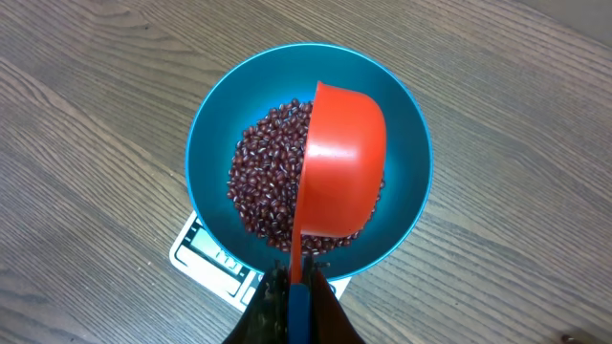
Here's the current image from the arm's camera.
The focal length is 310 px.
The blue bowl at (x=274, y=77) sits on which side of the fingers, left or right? left
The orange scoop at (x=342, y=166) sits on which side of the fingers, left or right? right
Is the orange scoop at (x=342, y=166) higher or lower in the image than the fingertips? higher
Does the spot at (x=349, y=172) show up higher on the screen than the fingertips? yes
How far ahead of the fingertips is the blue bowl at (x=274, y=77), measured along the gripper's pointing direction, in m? roughly 0.18 metres
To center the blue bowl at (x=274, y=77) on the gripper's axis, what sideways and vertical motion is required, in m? 0.02 metres left and 0.04 metres up
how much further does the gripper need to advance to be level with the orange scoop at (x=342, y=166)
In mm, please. roughly 25 millimetres
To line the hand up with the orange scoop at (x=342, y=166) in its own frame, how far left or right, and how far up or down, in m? 0.01 metres right and 0.03 metres up
